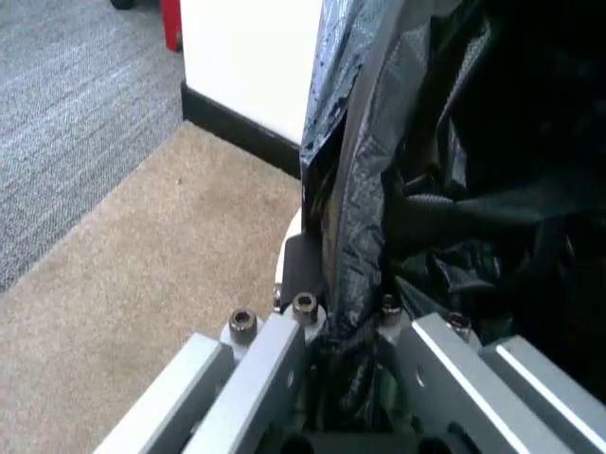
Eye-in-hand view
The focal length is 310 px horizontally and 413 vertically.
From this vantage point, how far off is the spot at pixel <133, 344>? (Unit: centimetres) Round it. Estimated at 37cm.
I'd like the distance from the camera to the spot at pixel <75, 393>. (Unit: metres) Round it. It's 0.33m away.
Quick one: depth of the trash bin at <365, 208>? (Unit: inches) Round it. The camera is 4in from the trash bin at <365, 208>.
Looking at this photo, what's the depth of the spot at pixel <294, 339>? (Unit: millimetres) Somewhere near 83mm.
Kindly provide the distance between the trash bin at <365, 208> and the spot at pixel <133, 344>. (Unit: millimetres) Somewhere around 377mm.
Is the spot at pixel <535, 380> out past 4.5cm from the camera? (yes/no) yes
